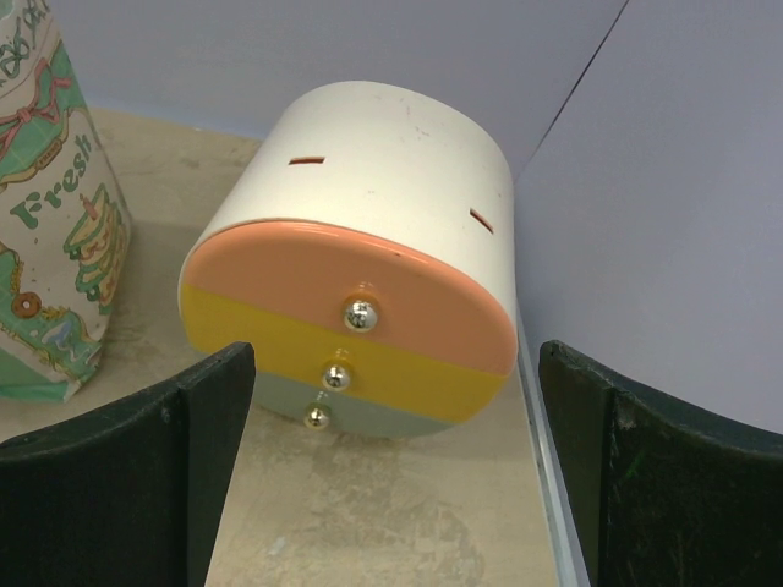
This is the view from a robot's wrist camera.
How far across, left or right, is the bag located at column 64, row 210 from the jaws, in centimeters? Estimate: 22.8 cm to the left.
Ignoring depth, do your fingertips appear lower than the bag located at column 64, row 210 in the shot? Yes.
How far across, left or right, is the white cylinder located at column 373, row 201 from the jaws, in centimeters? Estimate: 1.3 cm to the left.
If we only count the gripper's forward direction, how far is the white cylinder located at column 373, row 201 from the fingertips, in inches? Around 5.0 in forward.
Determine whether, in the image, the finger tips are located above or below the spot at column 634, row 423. In the image, the finger tips are above the spot at column 634, row 423.
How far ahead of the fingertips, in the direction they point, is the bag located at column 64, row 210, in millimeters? Estimated 170 mm.
